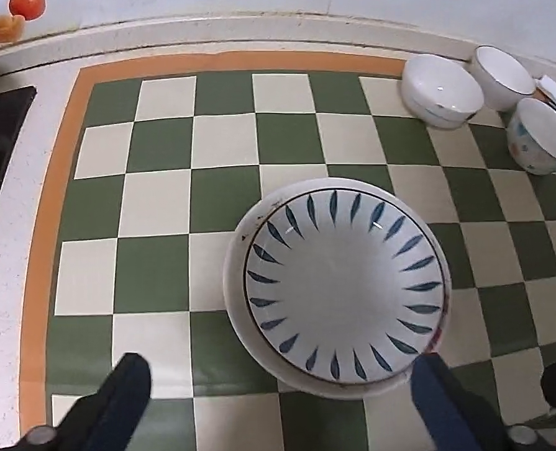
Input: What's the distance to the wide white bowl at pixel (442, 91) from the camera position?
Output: The wide white bowl at pixel (442, 91) lies at roughly 48.3 cm from the camera.
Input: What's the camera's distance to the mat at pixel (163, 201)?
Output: From where the picture was taken, the mat at pixel (163, 201) is about 41.0 cm away.
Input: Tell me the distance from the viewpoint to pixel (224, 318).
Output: The z-distance from the camera to pixel (224, 318) is 35.7 cm.
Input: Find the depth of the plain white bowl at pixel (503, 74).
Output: The distance from the camera to the plain white bowl at pixel (503, 74) is 51.8 cm.
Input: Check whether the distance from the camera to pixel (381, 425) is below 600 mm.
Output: Yes
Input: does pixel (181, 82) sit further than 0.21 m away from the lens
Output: Yes
